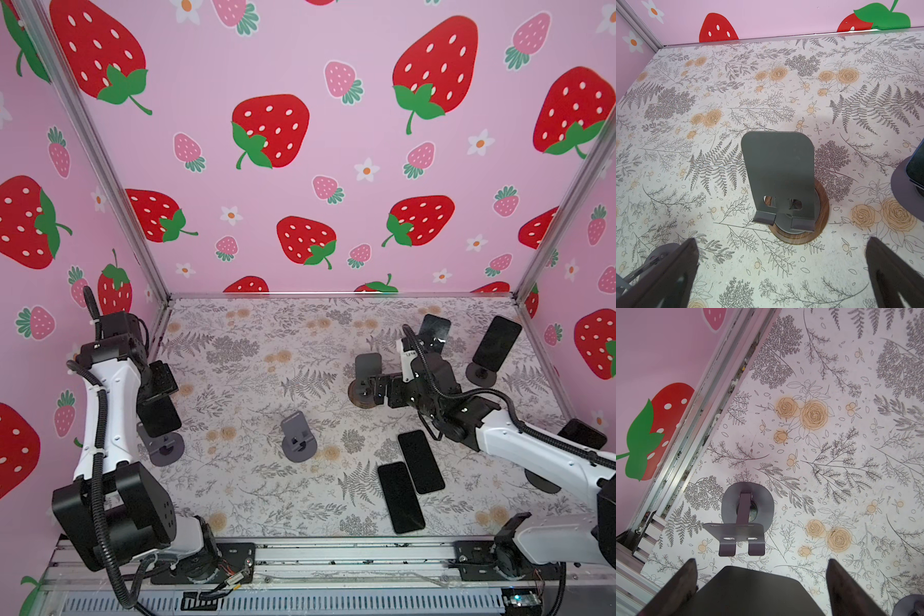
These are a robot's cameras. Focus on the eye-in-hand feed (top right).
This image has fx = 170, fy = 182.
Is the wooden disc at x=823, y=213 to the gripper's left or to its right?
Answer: right
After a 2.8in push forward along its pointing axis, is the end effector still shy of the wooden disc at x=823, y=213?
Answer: Yes
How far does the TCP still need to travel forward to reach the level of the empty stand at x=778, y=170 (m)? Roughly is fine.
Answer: 0.08
